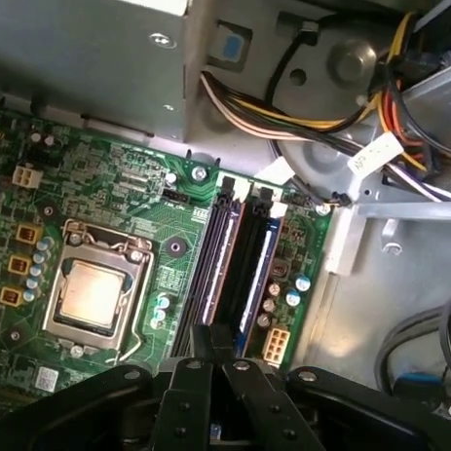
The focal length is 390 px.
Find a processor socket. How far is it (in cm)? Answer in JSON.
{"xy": [105, 265], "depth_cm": 21.4}
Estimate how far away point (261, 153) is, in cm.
22.5
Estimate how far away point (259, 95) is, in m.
0.224
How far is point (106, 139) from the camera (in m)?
0.217
